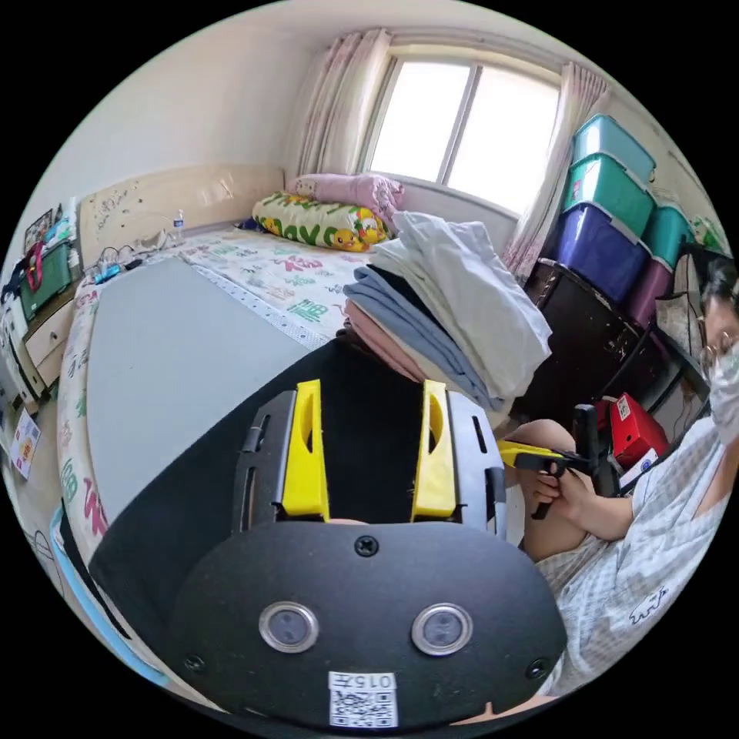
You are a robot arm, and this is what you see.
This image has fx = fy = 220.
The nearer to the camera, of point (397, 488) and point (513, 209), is point (397, 488).
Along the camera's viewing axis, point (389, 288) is 379 millimeters out.
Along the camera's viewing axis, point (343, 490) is 225 millimeters out.
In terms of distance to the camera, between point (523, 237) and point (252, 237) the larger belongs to point (252, 237).
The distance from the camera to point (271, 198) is 1188 millimeters.
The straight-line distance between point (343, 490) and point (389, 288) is 337 millimeters.
